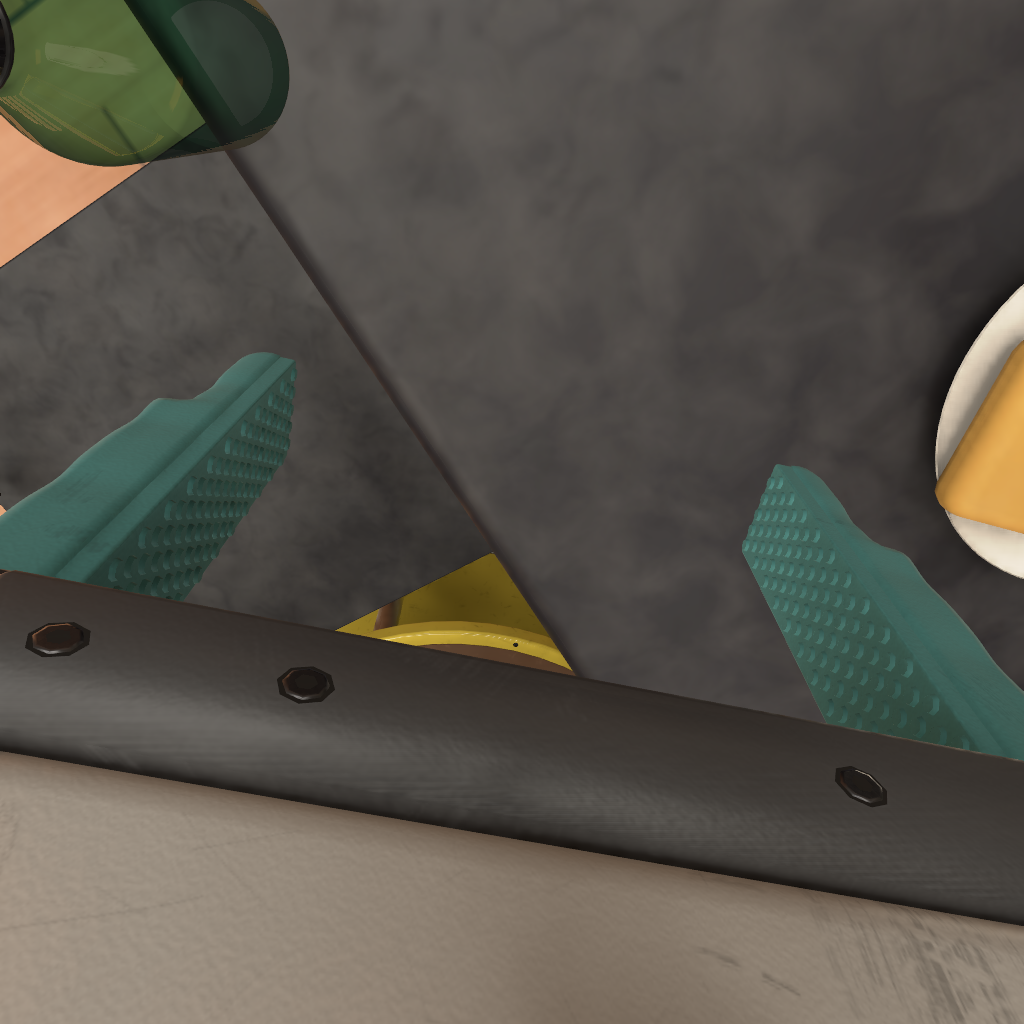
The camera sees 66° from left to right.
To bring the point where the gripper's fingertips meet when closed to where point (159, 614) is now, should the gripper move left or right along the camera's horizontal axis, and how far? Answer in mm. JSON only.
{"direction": "left", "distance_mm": 36}

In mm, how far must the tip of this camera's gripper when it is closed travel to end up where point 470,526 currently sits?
625

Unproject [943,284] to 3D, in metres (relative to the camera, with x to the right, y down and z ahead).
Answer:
(0.226, -0.119, 0.415)

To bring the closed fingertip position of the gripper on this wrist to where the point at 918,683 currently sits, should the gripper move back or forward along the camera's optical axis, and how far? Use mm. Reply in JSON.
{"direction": "back", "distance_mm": 70}

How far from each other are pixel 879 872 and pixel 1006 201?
0.44 metres

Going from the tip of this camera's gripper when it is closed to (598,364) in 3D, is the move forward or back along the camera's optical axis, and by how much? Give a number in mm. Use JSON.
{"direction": "forward", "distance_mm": 249}

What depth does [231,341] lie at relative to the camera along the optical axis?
0.72 m

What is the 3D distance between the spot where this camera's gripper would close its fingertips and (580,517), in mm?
294

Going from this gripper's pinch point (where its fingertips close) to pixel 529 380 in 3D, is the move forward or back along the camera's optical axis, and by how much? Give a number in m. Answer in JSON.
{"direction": "forward", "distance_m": 0.253}

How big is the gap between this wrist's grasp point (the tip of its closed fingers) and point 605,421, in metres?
0.27

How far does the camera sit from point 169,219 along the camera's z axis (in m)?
0.67

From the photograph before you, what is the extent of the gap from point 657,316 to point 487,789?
389mm

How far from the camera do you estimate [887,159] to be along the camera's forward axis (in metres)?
0.39

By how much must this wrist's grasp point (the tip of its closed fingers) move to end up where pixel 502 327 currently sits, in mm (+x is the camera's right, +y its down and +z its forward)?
(-9, -86, 239)

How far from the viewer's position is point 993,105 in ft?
1.24

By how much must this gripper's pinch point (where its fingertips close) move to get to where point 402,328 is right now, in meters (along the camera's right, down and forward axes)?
(-0.063, -0.086, 0.239)

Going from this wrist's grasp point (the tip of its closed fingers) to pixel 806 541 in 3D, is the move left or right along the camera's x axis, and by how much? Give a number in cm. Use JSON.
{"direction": "right", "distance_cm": 5.5}

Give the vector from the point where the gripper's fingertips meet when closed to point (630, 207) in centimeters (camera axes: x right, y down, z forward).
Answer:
(5.5, -14.0, 21.2)

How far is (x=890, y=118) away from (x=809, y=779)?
0.41m

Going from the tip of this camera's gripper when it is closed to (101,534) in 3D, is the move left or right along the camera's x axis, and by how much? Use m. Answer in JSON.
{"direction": "left", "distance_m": 0.056}
